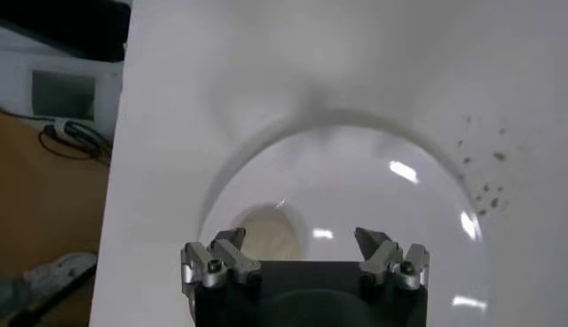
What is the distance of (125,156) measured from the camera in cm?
32.4

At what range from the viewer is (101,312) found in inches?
12.46

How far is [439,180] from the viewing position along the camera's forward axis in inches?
12.64

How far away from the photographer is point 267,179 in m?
0.315

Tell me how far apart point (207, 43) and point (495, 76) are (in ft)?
1.130

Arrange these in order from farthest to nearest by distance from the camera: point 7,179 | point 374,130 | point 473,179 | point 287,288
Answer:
point 7,179, point 473,179, point 374,130, point 287,288

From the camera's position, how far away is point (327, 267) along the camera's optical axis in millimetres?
163

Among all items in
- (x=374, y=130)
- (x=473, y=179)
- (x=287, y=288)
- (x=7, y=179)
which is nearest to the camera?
(x=287, y=288)

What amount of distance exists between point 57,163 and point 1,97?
9.44 inches

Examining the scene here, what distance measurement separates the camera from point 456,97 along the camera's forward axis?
34.8cm

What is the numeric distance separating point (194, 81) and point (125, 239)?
0.625 ft

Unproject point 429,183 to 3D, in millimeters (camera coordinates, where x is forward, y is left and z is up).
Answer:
(324, -158, -18)

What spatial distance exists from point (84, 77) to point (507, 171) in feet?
3.236

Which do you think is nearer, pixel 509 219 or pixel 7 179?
pixel 509 219

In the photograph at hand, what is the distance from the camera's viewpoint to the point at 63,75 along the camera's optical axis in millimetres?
815

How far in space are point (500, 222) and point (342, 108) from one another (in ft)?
0.765

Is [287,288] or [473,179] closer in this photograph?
[287,288]

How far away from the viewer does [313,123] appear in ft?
1.106

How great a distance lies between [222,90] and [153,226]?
169 millimetres

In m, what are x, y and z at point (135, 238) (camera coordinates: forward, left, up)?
(0.321, 0.167, -0.079)

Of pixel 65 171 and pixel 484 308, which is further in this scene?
pixel 65 171

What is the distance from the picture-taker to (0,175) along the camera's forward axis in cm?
95.8

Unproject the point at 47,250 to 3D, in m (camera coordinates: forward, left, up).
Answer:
(0.961, 0.790, -0.273)
